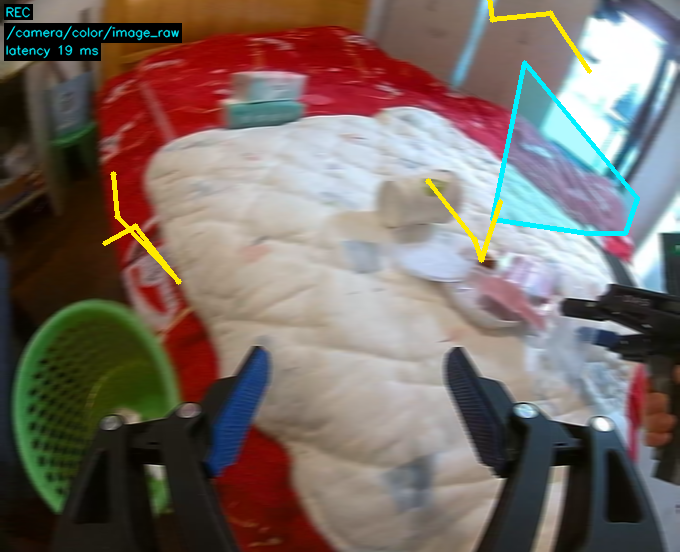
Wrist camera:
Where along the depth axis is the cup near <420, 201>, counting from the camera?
11.5 in
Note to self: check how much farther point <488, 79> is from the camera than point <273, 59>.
18.4 in
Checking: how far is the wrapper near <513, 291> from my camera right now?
9.8 in
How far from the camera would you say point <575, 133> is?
63.4 in
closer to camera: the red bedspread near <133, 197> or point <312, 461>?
Point <312, 461>
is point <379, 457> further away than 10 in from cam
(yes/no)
No
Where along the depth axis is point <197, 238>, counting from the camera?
10.1 in
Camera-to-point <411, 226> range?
13.2 in
